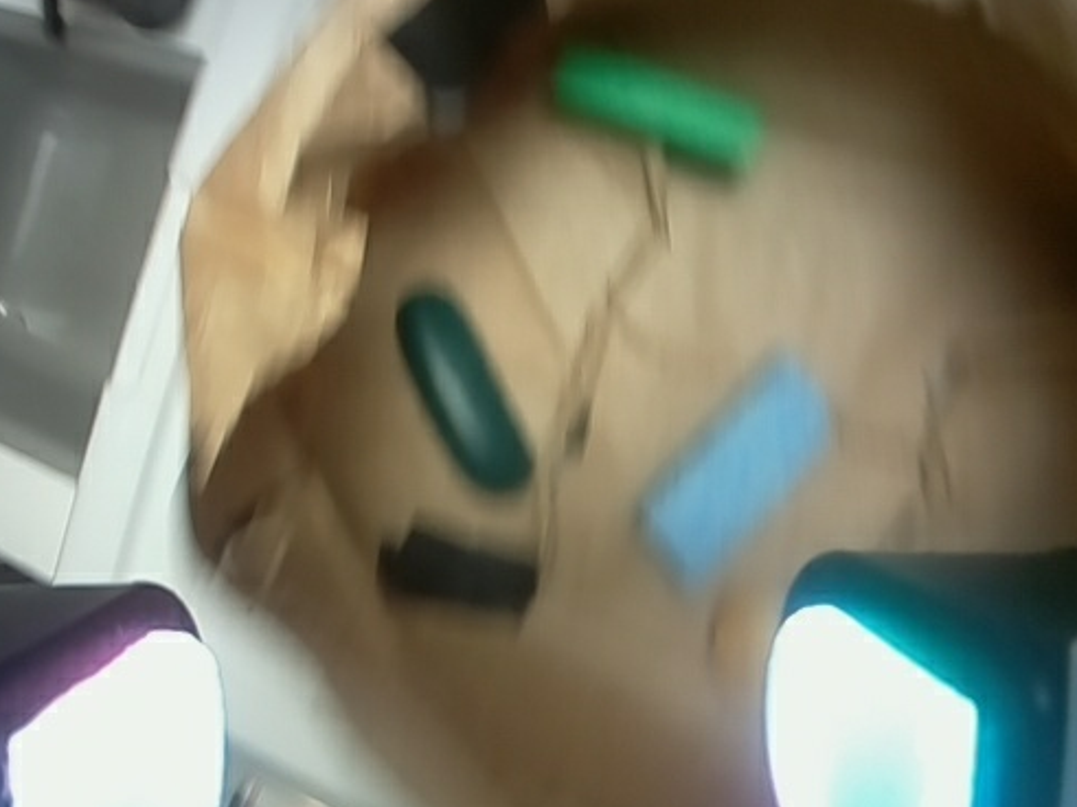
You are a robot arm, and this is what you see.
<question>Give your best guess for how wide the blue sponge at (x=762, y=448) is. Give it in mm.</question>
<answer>32 mm or so.</answer>
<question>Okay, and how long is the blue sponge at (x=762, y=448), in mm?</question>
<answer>Best guess, 72 mm.</answer>
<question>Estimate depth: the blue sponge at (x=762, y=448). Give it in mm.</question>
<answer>About 225 mm from the camera.</answer>
